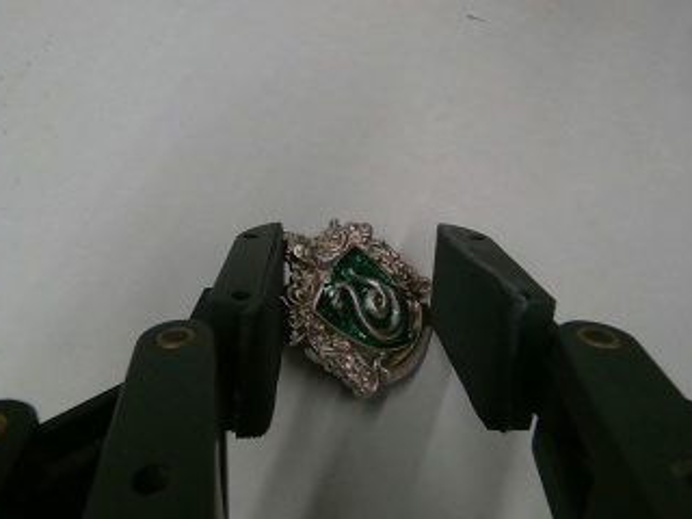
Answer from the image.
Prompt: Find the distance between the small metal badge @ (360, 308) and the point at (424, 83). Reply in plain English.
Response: I get 7.7 cm.

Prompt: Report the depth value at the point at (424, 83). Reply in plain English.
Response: Maybe 13.7 cm.

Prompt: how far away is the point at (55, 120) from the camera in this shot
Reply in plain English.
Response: Roughly 12.9 cm.

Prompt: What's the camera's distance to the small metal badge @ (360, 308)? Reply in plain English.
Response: It's roughly 9.5 cm from the lens.

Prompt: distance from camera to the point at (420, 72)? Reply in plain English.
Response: I'd say 13.9 cm.

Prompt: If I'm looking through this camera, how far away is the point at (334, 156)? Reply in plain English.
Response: 12.7 cm, roughly.

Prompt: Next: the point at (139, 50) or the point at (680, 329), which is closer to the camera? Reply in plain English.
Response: Pretty sure it's the point at (680, 329).

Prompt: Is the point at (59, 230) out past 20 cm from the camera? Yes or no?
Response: No.

